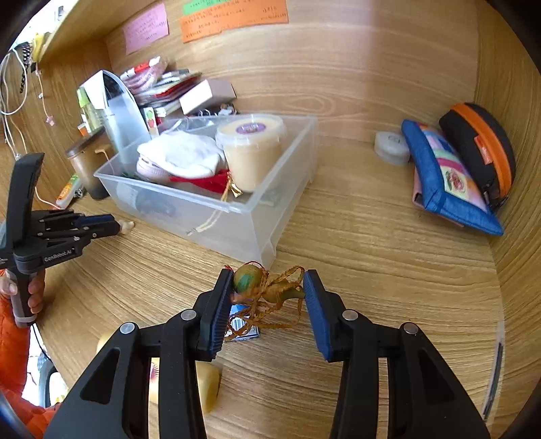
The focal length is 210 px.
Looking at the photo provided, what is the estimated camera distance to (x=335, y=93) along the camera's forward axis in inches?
10.96

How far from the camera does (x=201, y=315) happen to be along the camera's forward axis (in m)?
0.08

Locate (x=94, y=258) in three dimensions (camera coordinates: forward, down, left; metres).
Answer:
(0.203, 0.045, 0.228)

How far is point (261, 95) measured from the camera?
1.055ft

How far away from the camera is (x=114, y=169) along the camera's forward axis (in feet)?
0.77

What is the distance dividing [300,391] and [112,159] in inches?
13.47

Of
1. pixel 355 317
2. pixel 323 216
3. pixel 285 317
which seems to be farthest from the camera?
pixel 323 216

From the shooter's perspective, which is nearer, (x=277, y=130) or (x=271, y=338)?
(x=271, y=338)

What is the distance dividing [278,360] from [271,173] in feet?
0.43

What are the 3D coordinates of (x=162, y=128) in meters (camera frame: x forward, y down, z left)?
(0.295, -0.164, 0.177)

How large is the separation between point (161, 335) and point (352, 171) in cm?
27.8

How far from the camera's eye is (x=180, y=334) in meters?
0.06

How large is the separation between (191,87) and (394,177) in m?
0.38

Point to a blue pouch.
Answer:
(446, 179)

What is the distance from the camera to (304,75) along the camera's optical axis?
0.27 metres

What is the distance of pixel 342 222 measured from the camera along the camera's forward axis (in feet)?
0.67

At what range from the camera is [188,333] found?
0.07 m

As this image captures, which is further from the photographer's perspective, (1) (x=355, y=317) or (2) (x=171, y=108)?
(2) (x=171, y=108)
